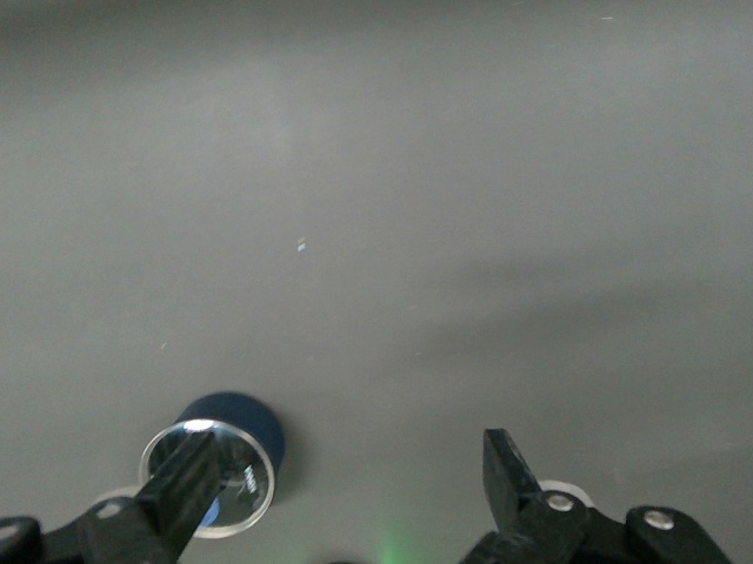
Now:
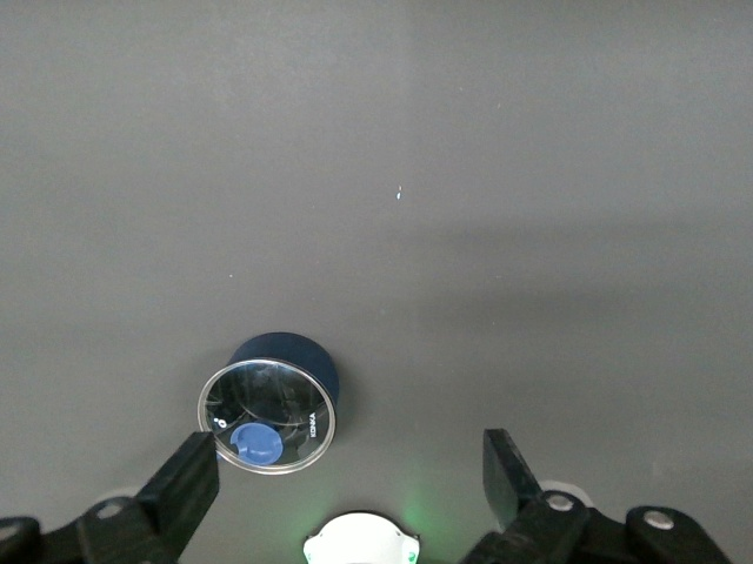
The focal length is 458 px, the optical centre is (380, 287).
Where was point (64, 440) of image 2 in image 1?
hidden
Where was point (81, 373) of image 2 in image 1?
[39, 462]
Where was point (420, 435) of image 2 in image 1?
[375, 475]
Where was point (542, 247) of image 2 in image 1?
[448, 271]
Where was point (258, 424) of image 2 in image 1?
hidden
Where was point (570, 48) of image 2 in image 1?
[426, 88]
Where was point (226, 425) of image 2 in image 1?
hidden
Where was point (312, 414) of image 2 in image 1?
[247, 469]
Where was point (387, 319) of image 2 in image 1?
[317, 363]
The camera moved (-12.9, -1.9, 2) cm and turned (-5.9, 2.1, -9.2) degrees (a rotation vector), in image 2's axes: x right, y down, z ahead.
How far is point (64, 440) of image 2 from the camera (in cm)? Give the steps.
Same point in image 1: hidden, so can't triangulate
Depth by eye ≈ 69.3 cm
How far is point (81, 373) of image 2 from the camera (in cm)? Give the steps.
Same point in image 1: (39, 462)
Lens distortion: small
Corrected for the turn = (39, 462) rotated by (5.9, -2.1, 9.2) degrees = (2, 357)
Disparity in x = 2 - 81 = -79 px
Pixels from centre = 2 - 380 = -378 px
Depth = (focal length × move right - pixels from centre × move ahead) / disparity = (458 × (-12.9) - (-378) × 2) / (-79) = (-5908.2 - (-756)) / (-79) = -5152.2 / (-79) = 65.2 cm
